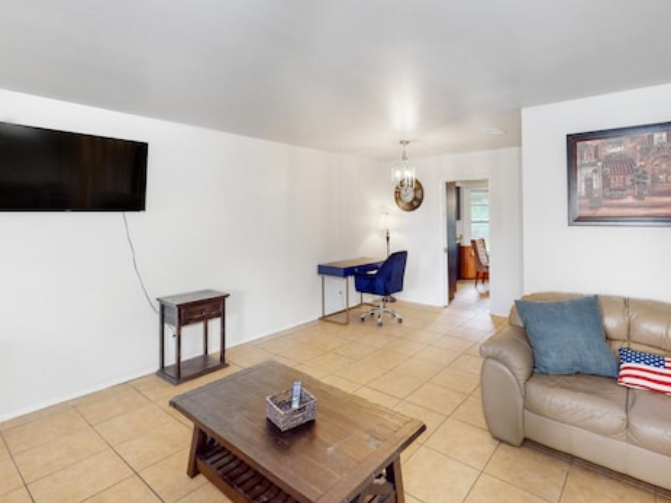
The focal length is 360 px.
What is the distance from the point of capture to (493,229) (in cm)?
500

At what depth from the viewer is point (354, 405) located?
1.96 meters

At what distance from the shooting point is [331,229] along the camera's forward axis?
5387mm

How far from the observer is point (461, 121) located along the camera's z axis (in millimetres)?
3460

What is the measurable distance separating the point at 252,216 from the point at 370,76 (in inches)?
96.6

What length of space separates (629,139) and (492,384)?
2.10 metres

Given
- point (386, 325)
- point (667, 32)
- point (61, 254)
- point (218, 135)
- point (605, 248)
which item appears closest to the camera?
point (667, 32)

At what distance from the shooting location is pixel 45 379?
313 centimetres

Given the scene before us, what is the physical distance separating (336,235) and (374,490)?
4.02 metres

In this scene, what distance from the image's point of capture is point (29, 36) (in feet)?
6.90

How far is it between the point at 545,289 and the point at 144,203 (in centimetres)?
369

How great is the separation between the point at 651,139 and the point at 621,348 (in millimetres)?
1530

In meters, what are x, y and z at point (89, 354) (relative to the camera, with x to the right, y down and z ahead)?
(-2.07, 0.88, 3.33)

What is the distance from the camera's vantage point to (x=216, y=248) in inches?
162

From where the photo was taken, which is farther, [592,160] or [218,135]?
[218,135]

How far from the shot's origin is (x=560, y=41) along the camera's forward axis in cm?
186

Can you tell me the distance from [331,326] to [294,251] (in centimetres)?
113

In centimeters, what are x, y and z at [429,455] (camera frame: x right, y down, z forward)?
(60, 128, 218)

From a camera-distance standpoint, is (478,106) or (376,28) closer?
(376,28)

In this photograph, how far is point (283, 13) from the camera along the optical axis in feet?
5.69

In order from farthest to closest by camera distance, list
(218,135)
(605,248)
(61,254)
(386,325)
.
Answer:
(386,325) → (218,135) → (61,254) → (605,248)

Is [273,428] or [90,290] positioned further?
[90,290]

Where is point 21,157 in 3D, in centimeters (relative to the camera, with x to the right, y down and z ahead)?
(-225, -68, 292)
